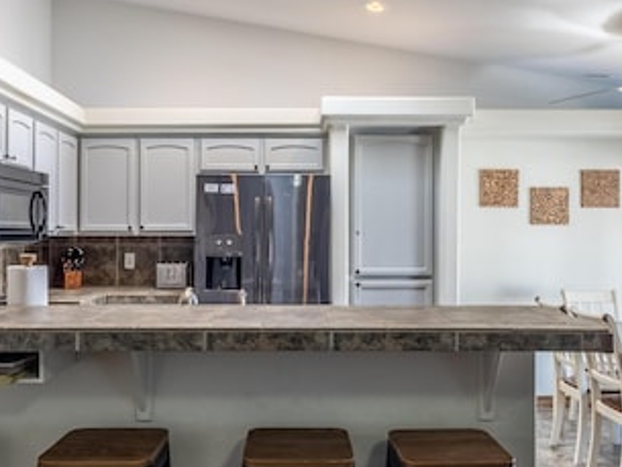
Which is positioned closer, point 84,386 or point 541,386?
point 84,386

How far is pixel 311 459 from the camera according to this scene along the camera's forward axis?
1.70m

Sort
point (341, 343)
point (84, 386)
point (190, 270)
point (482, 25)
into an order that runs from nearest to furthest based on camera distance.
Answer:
point (341, 343) → point (84, 386) → point (482, 25) → point (190, 270)

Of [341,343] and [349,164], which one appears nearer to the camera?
[341,343]

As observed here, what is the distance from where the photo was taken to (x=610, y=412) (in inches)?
141

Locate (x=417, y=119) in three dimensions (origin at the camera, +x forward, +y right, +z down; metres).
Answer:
(4.37, 0.71, -0.76)

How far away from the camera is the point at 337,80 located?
5.19m

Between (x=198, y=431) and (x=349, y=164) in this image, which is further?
(x=349, y=164)

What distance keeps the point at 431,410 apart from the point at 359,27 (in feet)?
11.3

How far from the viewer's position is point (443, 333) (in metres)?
1.72

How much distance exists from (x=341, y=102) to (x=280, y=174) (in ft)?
2.12

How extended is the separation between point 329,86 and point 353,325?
3.72m

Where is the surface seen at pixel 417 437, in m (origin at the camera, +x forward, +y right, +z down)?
(1.88, 0.31, 0.60)

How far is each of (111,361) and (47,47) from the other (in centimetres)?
387

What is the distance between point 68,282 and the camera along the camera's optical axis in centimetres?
489

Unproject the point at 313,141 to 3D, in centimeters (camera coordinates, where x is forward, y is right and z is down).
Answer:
(479, 1, -68)

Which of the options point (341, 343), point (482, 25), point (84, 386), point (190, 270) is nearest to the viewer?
point (341, 343)

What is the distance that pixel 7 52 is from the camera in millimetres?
4373

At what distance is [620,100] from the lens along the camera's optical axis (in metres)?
5.33

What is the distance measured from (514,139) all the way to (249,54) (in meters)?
2.25

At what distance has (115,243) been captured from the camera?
5.09m

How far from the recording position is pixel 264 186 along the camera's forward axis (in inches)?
176

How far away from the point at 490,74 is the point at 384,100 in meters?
1.39
